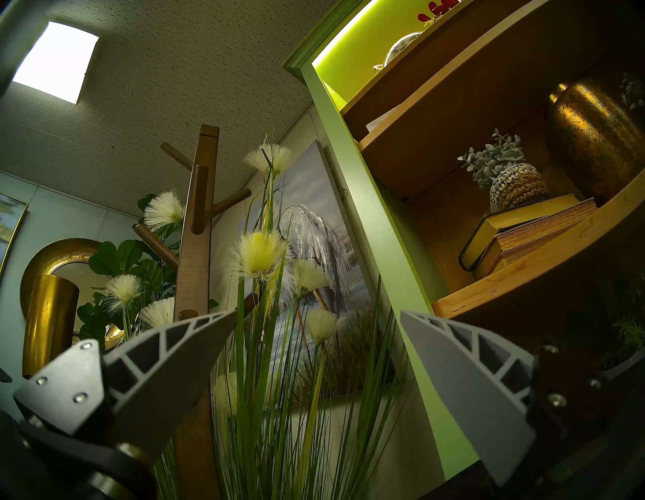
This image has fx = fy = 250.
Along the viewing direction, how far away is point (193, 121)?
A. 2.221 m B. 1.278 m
B
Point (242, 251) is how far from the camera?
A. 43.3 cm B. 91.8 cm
A
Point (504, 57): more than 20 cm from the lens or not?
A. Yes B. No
A
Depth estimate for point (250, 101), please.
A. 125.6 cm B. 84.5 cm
A
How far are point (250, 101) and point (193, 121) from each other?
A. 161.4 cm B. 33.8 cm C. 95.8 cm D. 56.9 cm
B
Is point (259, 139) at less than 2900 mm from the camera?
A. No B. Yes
B
